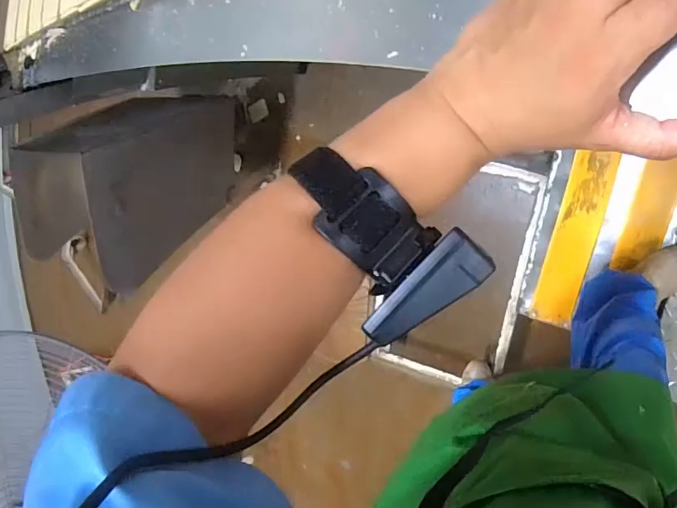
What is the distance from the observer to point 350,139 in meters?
0.233

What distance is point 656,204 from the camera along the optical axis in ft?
2.943

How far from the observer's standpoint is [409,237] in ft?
0.788

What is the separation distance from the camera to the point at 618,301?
0.814m

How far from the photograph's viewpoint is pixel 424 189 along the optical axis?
226mm

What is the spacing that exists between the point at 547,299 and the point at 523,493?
773 mm

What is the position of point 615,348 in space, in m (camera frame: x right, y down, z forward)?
(0.433, 0.142, 0.704)

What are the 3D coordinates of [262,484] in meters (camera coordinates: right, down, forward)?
(-0.042, 0.106, 0.227)

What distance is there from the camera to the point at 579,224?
3.250 ft

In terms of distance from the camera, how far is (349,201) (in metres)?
0.221

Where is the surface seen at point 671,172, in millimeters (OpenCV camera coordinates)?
(645, -195, 861)

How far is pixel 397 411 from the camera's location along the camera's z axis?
1.766m

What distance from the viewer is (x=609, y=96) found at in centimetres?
18.2
